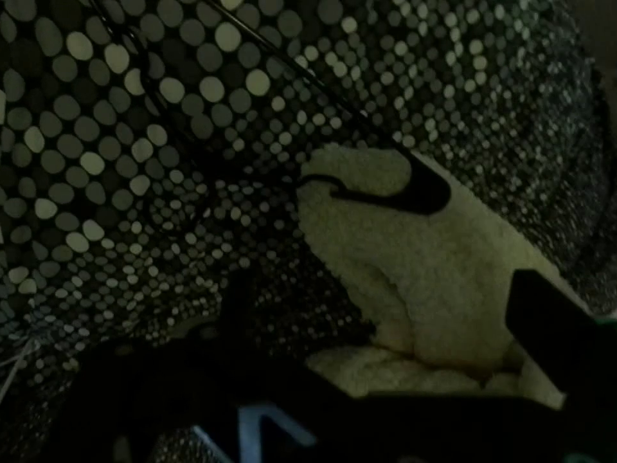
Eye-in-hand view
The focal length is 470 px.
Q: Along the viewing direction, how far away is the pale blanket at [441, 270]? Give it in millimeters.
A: About 468 millimeters
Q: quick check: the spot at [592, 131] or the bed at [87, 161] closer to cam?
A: The bed at [87, 161]
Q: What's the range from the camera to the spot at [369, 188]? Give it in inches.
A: About 17.6 inches
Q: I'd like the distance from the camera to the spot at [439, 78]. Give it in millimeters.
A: About 471 millimeters
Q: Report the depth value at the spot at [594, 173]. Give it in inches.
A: About 23.6 inches
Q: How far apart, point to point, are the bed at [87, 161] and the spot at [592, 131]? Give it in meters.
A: About 0.602 meters
